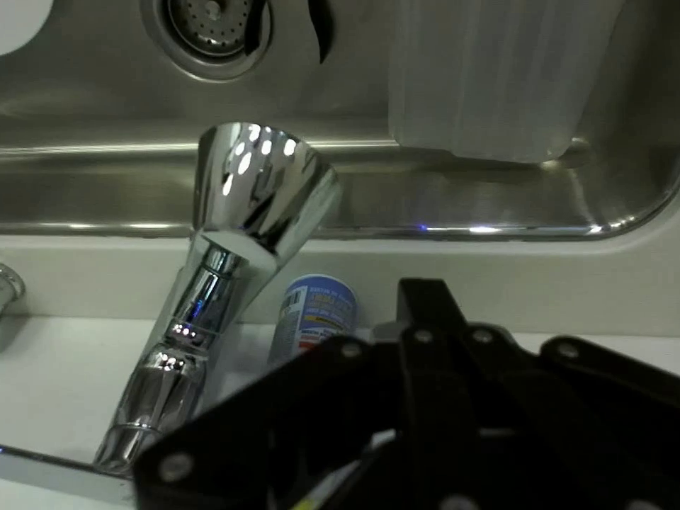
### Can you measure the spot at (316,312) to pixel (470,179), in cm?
18.3 cm

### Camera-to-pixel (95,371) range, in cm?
46.3 cm

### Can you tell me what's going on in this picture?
A black gripper reaches in over a sink area, with a shiny chrome faucet, a small can with a blue and white label, and a translucent plastic container in the metal basin.

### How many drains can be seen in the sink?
There is one drain in the sink.

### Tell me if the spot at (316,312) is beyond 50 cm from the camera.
nope

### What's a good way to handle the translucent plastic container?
Grip it gently by its rim or side so the thin plastic doesn't bend or crack.

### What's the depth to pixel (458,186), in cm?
45.4 cm

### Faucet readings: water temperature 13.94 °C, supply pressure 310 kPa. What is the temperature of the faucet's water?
The faucet's water temperature is 13.94 °C.

